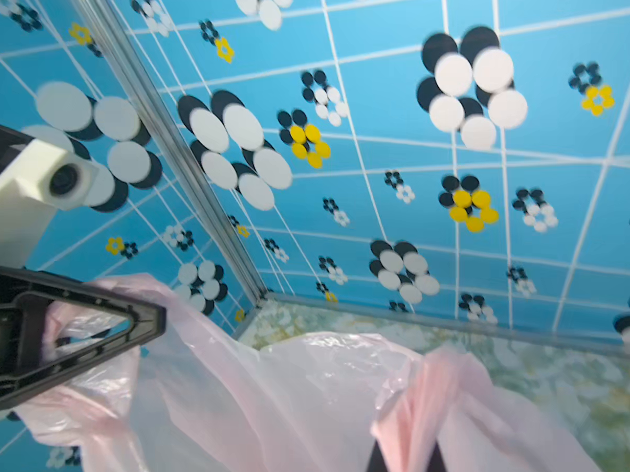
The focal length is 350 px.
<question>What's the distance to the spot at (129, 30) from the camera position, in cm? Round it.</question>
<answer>76 centimetres</answer>
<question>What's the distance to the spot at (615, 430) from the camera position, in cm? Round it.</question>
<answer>46 centimetres</answer>
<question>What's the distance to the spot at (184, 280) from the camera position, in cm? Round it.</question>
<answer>93 centimetres</answer>
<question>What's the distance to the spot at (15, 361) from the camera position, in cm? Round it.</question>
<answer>23 centimetres</answer>
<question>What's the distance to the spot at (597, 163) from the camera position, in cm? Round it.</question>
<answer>42 centimetres</answer>
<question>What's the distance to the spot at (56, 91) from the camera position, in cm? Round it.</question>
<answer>73 centimetres</answer>
